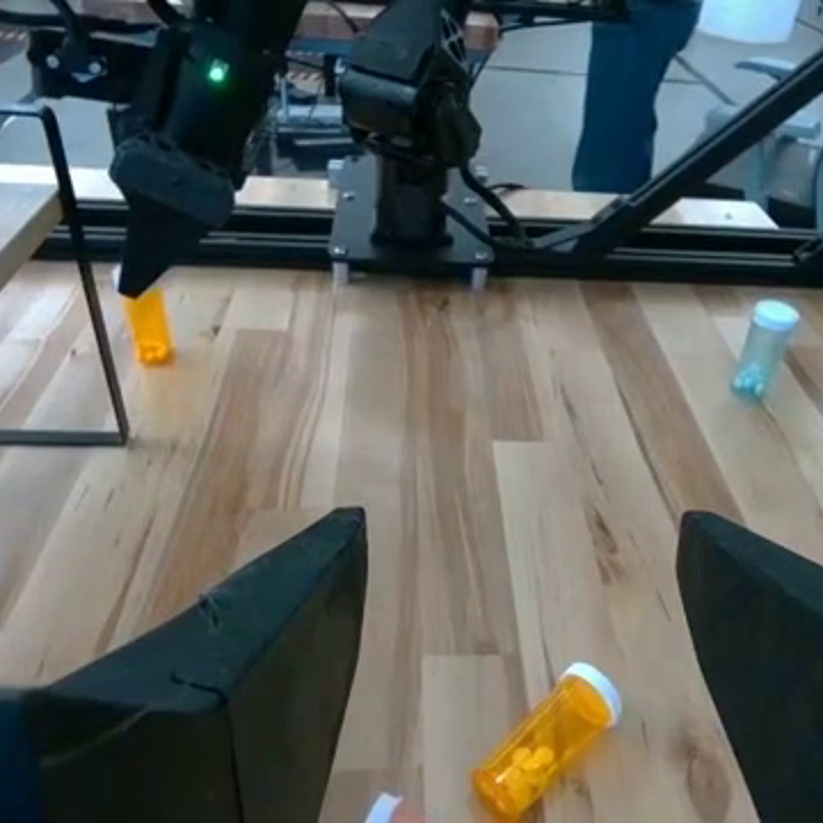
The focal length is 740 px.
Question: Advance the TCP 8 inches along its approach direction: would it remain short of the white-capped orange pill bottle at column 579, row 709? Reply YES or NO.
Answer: NO.

